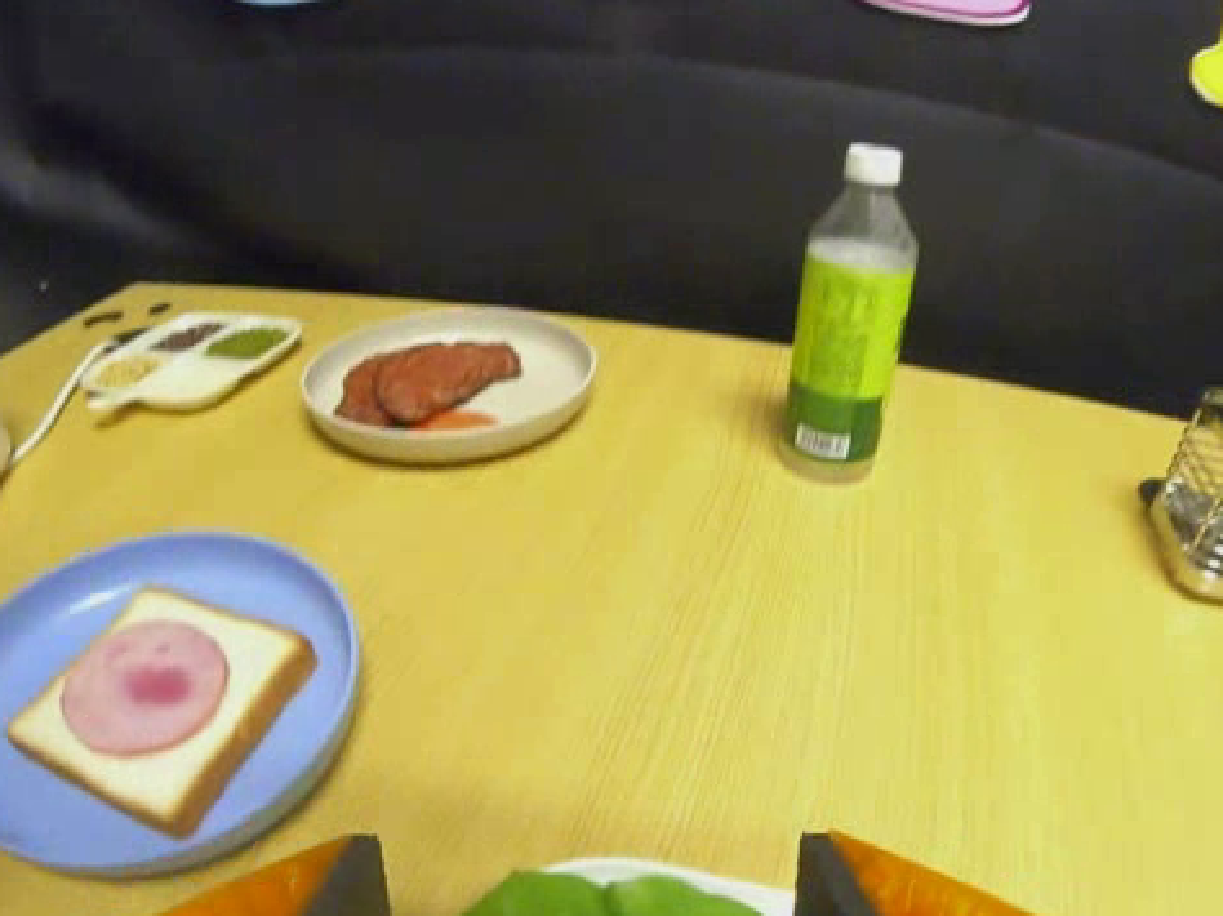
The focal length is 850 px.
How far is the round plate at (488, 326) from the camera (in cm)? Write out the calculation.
True span ≈ 20.1 cm
Opposite edges: (306, 400), (593, 371)
Span in pixels = √((593 - 306)² + (400 - 371)²) = 288 px
Depth = focal length · true span / span in pixels = 850 · 20.1 / 288 = 59.3 cm
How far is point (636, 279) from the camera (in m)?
0.721
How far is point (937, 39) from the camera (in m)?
0.519
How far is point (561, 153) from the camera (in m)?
0.657
